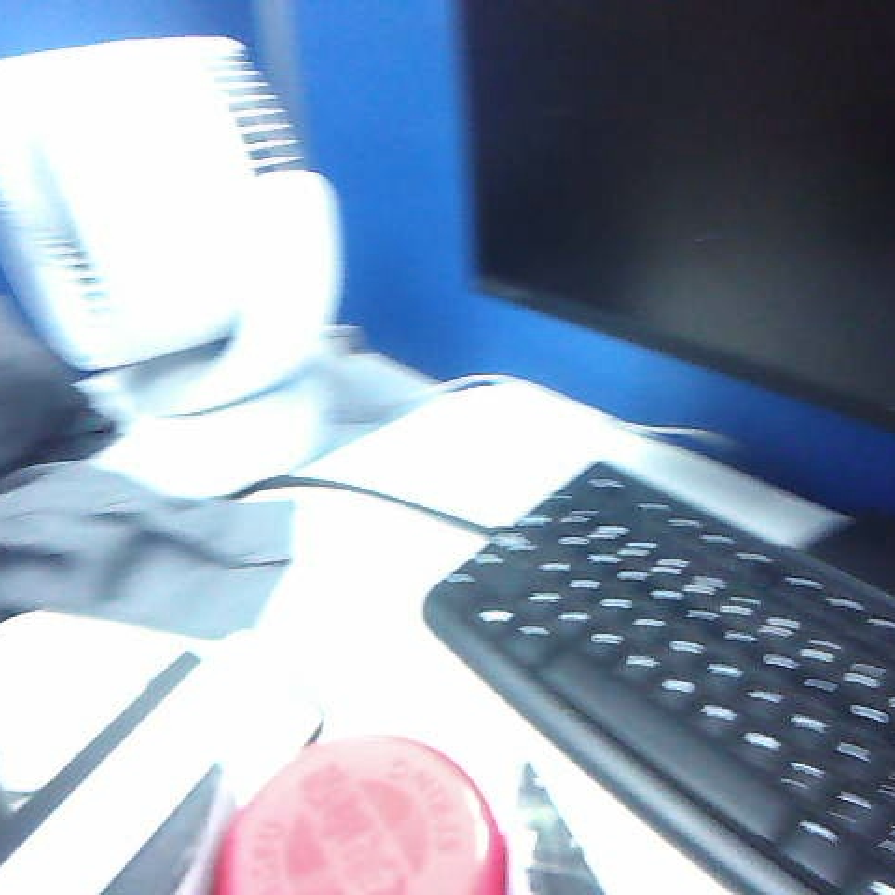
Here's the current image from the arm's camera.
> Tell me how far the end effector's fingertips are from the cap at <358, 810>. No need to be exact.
About 1cm straight-line.
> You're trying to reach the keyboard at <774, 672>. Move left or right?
right
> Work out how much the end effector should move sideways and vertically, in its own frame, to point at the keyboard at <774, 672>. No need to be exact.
Go 14cm to the right and 19cm down.
